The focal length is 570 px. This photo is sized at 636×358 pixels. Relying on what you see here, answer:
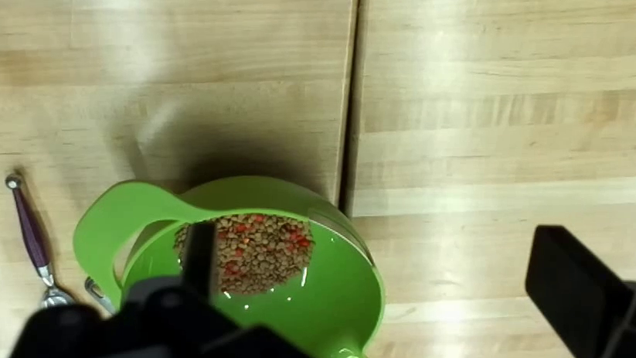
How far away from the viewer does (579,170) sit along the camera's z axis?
0.47 meters

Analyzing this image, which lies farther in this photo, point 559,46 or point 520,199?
point 520,199

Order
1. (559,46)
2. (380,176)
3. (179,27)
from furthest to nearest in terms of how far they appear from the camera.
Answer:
1. (380,176)
2. (559,46)
3. (179,27)

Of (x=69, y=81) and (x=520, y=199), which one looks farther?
(x=520, y=199)

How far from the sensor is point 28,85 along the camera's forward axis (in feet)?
1.19

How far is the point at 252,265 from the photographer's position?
0.46m

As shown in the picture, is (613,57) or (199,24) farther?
(613,57)

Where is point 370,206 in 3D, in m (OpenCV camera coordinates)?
(0.042, 0.022, 0.460)

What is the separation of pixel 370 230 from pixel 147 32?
23.6 cm

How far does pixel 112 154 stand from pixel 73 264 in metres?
0.11

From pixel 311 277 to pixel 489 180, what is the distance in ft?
0.54

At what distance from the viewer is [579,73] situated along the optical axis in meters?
0.42

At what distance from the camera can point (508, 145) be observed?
1.458ft

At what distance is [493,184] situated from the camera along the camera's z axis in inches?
18.25

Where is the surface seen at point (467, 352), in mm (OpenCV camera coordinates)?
(149, 174, 581)

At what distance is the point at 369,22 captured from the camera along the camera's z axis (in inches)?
14.74

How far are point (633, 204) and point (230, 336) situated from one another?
0.49 metres

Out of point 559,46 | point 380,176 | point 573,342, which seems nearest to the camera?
point 573,342

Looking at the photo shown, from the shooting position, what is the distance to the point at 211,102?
390 millimetres

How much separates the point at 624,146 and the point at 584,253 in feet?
1.19

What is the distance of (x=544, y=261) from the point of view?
0.516 feet

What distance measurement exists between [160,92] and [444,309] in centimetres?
33.1

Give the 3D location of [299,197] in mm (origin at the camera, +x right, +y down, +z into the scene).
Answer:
(-12, 12, 365)
